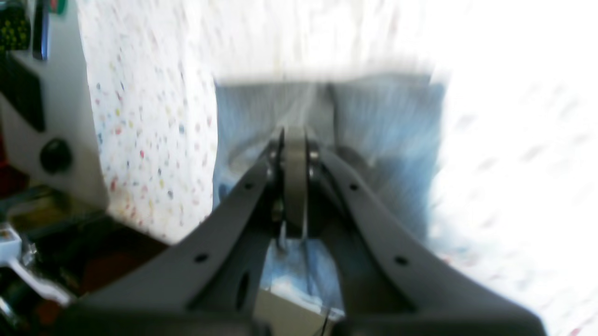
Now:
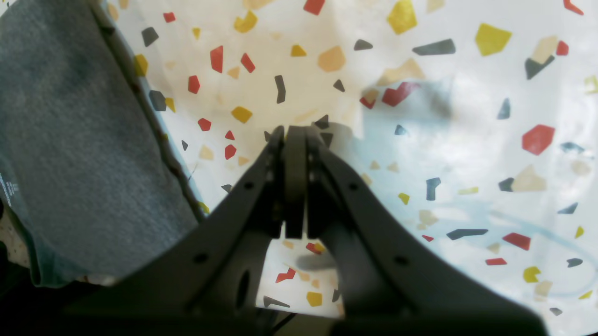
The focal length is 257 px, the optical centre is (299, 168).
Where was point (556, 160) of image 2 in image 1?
out of view
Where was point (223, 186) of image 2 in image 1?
[463, 251]
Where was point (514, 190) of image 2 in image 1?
out of view
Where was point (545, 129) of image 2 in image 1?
out of view
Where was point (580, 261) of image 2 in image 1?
out of view
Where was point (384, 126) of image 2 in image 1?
out of view
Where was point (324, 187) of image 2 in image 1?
on the gripper
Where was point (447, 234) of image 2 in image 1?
out of view
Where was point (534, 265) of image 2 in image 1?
out of view
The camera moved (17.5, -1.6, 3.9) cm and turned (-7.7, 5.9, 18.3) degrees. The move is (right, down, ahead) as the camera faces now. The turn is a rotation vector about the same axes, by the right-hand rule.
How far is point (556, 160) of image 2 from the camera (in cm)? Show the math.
In image 1: out of view, so can't triangulate
Depth by eye ≈ 11.7 cm
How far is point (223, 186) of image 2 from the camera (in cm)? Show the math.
In image 1: (463, 251)
Lens distortion: small
Without the rotation = (463, 251) rotated by (7.7, -5.9, -18.3) degrees = (436, 164)
Shift in x = 436 - 223 = 213 px
Pixels from centre = 436 - 299 = 137 px
Depth = (focal length × move right - pixels from centre × move ahead) / shift = (257 × 17.5 - 137 × 3.9) / 213 = (4497.5 - 534.3) / 213 = 3963.2 / 213 = 18.6 cm
